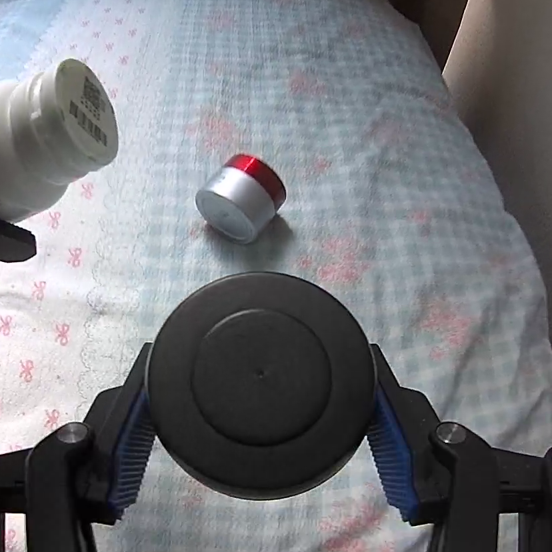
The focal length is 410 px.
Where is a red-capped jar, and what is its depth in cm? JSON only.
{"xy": [243, 198], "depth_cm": 27.0}
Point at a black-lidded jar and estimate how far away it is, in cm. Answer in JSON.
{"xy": [261, 388], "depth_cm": 7.8}
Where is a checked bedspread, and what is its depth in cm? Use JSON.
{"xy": [425, 208], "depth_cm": 33.2}
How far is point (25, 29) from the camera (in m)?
0.434
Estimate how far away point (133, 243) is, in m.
0.296
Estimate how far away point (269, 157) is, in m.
0.345
